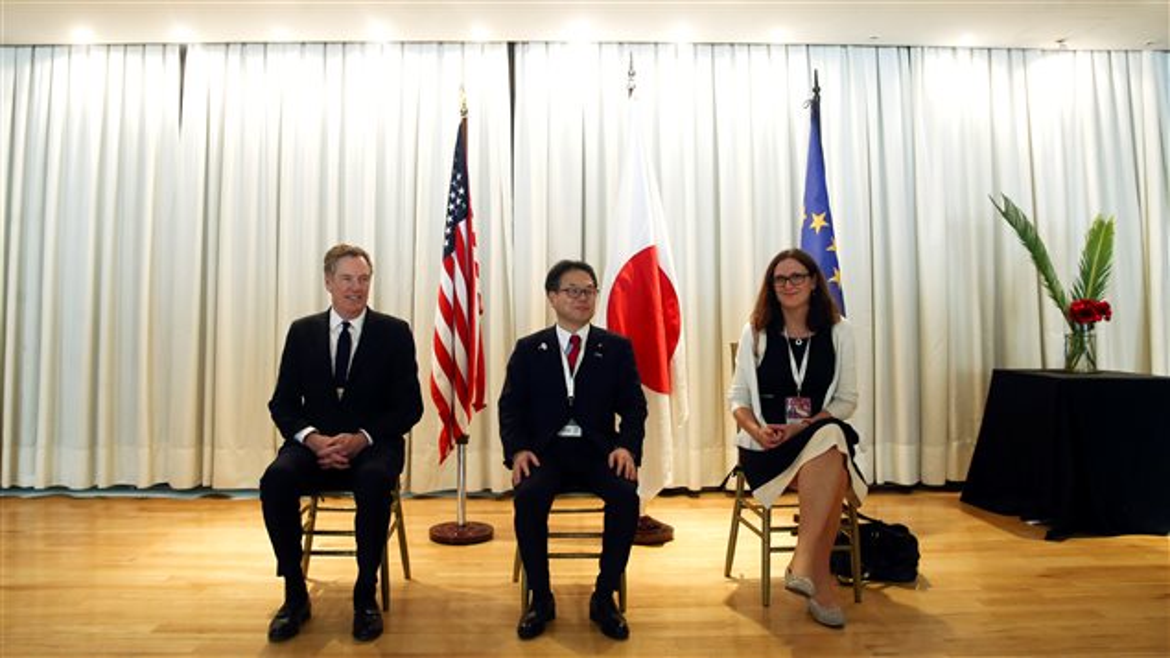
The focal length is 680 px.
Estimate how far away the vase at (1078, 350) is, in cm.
412.1
